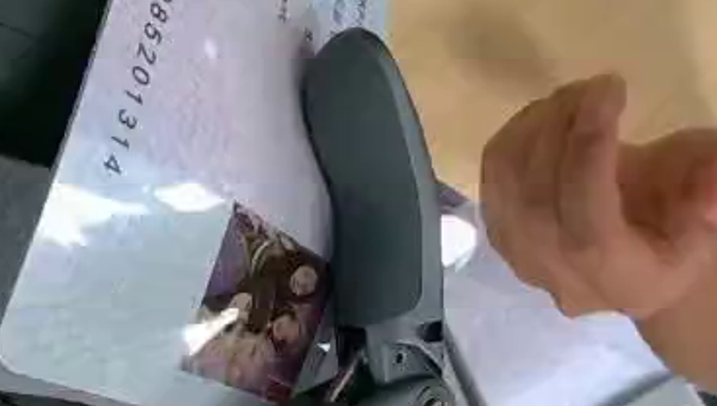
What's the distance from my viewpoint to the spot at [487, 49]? 364 mm
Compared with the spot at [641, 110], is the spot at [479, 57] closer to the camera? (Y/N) Y
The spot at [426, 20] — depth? 341 mm
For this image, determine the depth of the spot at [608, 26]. 380 mm
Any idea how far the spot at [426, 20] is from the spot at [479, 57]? 38 mm
